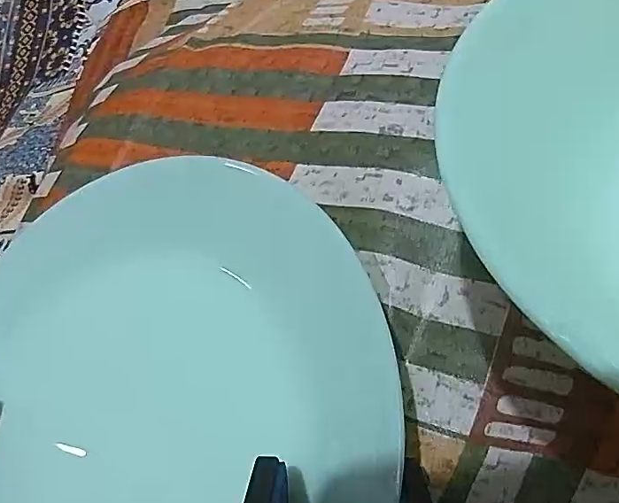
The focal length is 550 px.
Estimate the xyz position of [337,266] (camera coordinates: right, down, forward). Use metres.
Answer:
(0.007, 0.004, 0.135)

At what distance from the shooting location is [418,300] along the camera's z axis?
13.2 cm

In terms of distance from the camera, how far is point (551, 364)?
113 millimetres

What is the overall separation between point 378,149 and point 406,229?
0.095 feet

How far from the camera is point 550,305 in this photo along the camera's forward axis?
68 mm

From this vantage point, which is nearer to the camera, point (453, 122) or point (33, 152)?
point (453, 122)

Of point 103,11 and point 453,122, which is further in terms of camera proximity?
point 103,11

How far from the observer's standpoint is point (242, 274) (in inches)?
5.89

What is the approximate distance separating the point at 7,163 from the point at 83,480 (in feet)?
1.404

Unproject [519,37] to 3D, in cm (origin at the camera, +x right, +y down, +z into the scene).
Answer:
(4.7, -5.1, 11.3)

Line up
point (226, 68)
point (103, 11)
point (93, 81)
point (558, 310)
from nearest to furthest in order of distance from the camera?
point (558, 310)
point (226, 68)
point (93, 81)
point (103, 11)

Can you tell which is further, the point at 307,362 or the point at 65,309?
the point at 65,309

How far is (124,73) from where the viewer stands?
24.8 cm

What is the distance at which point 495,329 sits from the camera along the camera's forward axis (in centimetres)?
12.2

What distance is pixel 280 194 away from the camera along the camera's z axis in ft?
0.492

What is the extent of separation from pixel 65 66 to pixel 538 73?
24.19 inches

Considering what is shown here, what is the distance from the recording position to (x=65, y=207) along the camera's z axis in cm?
18.6

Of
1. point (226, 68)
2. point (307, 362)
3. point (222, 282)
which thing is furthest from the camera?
point (226, 68)

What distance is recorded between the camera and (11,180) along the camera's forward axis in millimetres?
434

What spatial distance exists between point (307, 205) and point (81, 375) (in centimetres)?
8.9

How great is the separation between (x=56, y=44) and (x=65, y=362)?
59.0 cm

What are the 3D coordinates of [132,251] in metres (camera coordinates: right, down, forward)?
(-0.057, -0.001, 0.171)

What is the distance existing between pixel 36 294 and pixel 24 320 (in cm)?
1.0
